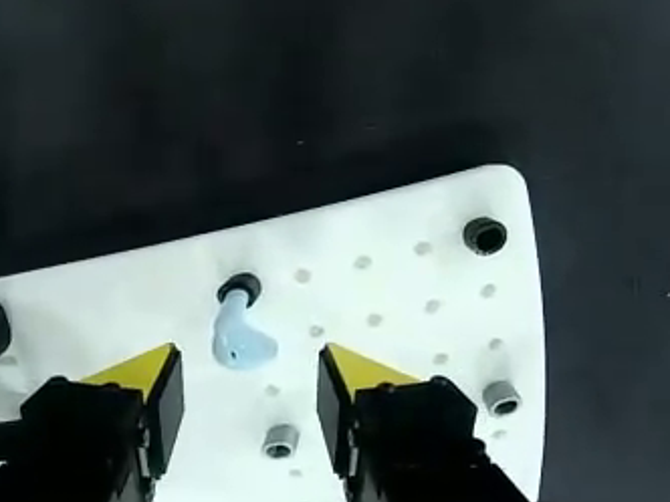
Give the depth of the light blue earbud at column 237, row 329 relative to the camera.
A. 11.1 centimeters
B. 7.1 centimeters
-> A
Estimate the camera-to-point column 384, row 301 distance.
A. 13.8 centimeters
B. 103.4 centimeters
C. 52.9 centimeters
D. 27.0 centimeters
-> A
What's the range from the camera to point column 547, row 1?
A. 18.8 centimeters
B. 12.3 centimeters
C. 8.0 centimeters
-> B
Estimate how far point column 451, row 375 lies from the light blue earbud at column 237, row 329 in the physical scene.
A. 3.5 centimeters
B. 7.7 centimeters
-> B
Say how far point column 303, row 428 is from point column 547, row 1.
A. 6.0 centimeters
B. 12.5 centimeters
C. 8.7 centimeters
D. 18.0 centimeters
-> D
